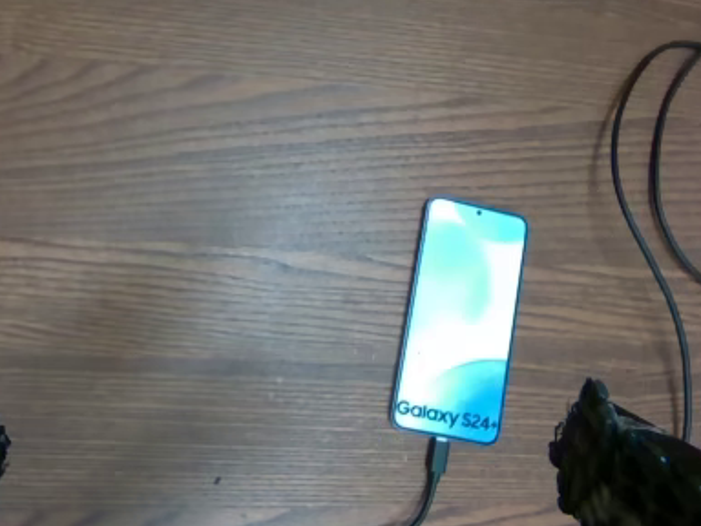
Input: How far does the phone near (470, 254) sit to either side of the jaws? I need it in cm. A rough figure will do.
Output: Right 12 centimetres
Input: How much more forward travel do the fingers need to be level with the phone? I need it in cm. A rough figure will do.
Output: Around 29 centimetres
